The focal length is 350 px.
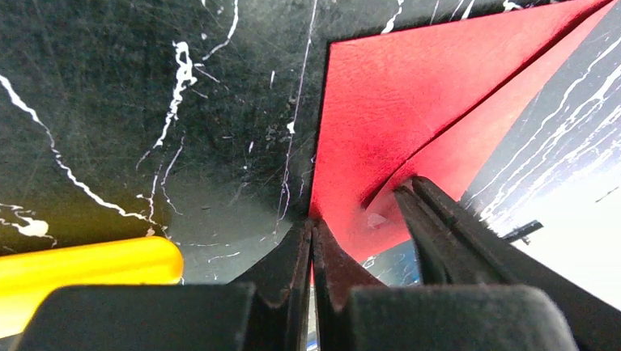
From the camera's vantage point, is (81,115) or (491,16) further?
(491,16)

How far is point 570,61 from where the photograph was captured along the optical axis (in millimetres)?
148

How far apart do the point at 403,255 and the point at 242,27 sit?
0.237 metres

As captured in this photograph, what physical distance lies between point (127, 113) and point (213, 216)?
51 mm

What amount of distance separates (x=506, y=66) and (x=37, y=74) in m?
0.134

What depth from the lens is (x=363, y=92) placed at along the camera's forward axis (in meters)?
0.100

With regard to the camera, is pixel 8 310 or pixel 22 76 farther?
pixel 8 310

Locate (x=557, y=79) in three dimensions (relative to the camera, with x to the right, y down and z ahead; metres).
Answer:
(0.112, -0.043, 0.155)

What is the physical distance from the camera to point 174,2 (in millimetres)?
61

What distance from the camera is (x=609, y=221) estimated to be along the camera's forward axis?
0.598 meters

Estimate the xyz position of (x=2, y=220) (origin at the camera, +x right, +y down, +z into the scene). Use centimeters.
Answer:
(-7.0, 1.0, 7.9)

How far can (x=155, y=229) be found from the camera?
0.107 m

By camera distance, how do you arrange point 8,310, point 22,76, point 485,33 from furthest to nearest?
1. point 485,33
2. point 8,310
3. point 22,76

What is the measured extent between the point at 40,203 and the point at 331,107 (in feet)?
0.246

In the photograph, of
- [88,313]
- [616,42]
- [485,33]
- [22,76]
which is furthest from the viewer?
[616,42]

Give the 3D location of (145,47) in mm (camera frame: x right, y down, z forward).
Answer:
(-30, -24, 65)

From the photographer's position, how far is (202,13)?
65mm

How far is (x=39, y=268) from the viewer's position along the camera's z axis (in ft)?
0.280

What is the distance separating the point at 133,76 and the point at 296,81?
0.037 meters

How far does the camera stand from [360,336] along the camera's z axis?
31 mm

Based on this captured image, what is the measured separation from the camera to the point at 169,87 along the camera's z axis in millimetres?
73

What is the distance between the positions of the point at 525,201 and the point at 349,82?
31.3 centimetres

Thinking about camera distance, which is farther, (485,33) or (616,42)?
(616,42)
